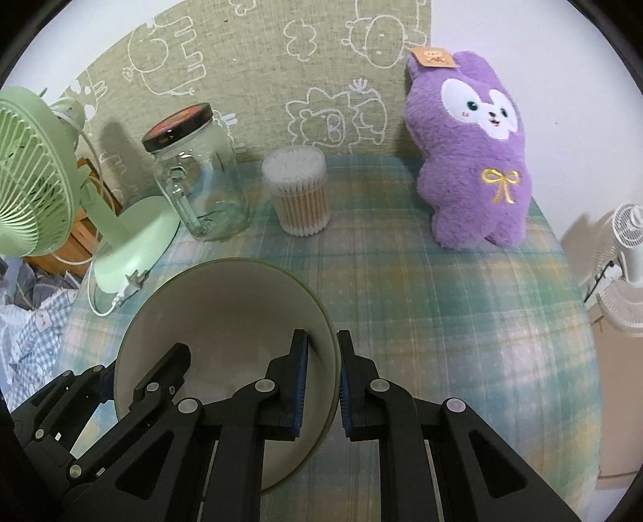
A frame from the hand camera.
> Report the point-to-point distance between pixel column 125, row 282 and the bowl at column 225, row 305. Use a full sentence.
Measured point to point, pixel column 125, row 282 and the bowl at column 225, row 305 are 186mm apart.
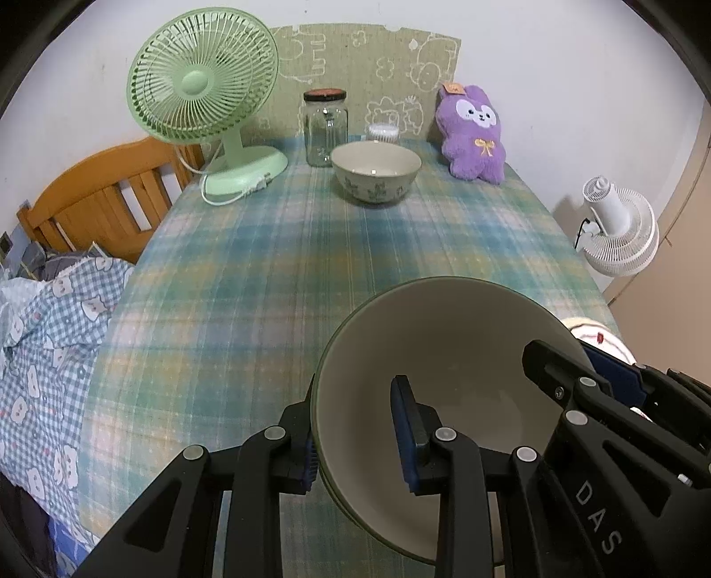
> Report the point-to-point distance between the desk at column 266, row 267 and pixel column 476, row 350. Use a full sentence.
Measured point to point, the desk at column 266, row 267 and pixel column 476, row 350 are 248mm apart.
